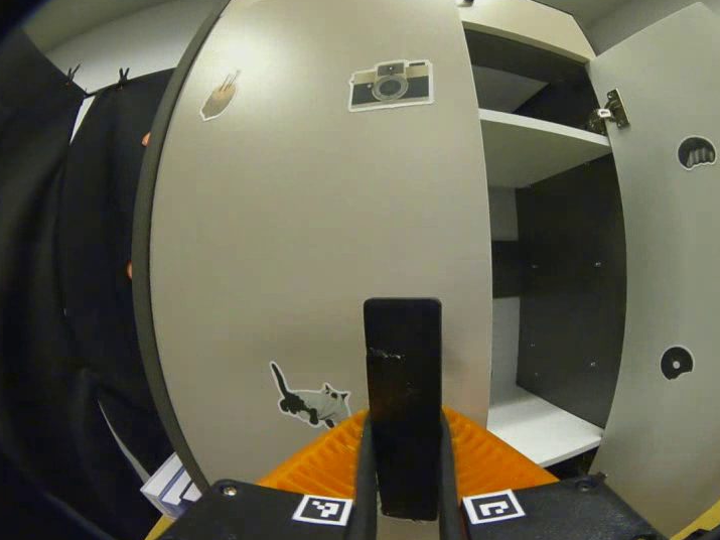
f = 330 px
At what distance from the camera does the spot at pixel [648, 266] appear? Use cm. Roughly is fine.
26 cm
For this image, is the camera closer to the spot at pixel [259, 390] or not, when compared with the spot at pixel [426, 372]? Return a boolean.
False
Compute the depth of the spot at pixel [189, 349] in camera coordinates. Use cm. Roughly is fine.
21 cm
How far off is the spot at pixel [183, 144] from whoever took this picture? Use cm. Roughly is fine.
22 cm
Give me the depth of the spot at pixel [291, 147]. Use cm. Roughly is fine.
20 cm
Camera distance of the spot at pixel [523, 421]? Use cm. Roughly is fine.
42 cm
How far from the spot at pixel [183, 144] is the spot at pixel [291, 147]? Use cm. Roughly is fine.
10 cm
